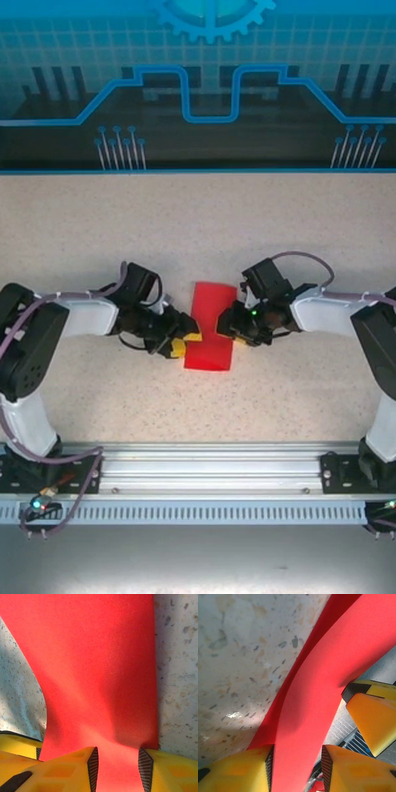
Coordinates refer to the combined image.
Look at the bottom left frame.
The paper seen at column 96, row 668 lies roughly 0.051 metres from the fingertips.
